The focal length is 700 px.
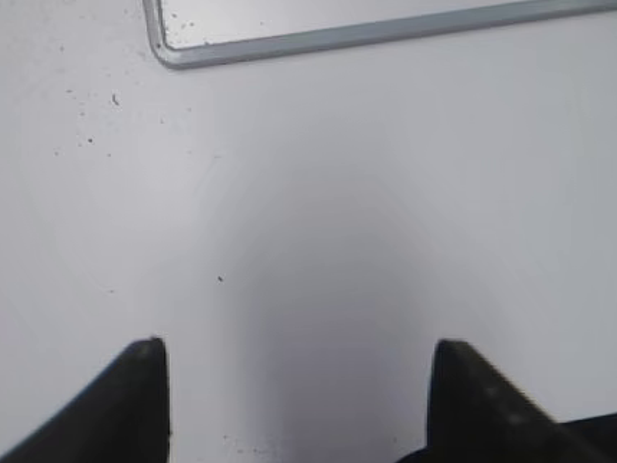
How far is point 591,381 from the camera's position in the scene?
0.342m

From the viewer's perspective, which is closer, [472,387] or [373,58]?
[472,387]

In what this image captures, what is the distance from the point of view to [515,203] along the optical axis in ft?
1.100

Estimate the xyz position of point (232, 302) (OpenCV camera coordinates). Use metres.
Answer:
(-0.036, 0.034, 0.334)

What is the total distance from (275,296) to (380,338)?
54 mm

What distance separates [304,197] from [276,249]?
2.8 centimetres

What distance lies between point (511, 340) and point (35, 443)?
287 millimetres

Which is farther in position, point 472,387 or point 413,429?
point 413,429

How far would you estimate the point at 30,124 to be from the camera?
0.325 meters

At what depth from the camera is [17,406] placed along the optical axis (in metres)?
0.334

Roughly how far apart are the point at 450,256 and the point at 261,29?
0.454 ft

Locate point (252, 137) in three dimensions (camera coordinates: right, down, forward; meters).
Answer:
(-0.026, -0.044, 0.329)

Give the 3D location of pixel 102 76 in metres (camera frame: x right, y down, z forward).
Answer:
(-0.096, -0.072, 0.324)

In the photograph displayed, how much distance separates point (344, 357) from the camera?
1.108 ft

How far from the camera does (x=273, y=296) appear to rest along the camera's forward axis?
0.335 m

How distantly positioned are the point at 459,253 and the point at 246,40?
141 millimetres

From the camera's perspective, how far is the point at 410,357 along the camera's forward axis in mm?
339

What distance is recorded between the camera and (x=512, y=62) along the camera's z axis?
13.01 inches

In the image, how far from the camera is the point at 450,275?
337mm

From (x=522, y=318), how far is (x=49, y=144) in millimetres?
237
